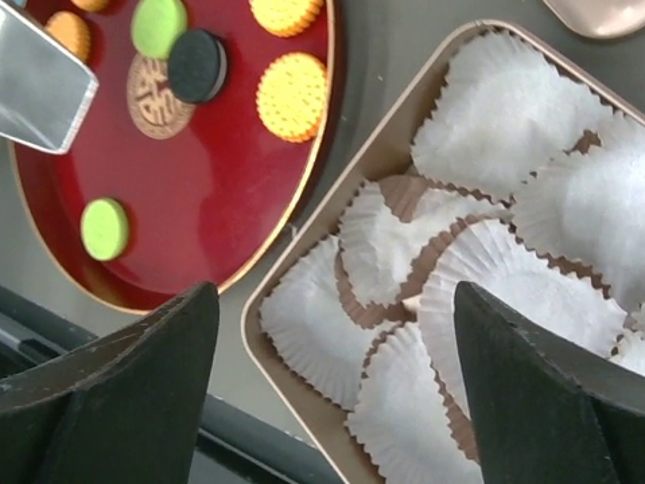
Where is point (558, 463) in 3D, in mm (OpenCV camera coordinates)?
(35, 33, 78)

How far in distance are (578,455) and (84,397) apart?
0.068 metres

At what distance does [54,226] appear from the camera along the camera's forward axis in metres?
0.409

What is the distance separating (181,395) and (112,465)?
32 mm

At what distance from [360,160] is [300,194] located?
5.5cm

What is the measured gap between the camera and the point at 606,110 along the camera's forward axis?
194 millimetres

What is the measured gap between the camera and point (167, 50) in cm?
34.2

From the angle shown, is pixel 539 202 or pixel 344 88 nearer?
pixel 539 202

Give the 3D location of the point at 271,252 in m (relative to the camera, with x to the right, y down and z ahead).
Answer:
(-0.030, 0.006, 0.314)

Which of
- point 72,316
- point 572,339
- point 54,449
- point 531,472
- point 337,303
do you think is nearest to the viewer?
point 54,449

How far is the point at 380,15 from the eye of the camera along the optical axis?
0.272 meters

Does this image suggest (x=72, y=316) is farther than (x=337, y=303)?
Yes

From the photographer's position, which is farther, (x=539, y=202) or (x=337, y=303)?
(x=337, y=303)

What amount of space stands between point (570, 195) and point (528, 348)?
0.432 feet

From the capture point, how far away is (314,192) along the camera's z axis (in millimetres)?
295

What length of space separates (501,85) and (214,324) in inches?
6.25

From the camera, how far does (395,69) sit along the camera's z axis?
269mm

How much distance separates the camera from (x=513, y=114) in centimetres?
22.4

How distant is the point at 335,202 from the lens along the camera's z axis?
245mm

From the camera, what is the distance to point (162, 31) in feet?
1.124

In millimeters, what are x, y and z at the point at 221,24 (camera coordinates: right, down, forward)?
(-63, -135, 326)

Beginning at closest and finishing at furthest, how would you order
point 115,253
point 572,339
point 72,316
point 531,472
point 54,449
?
point 54,449
point 531,472
point 572,339
point 115,253
point 72,316

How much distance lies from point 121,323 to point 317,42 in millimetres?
249
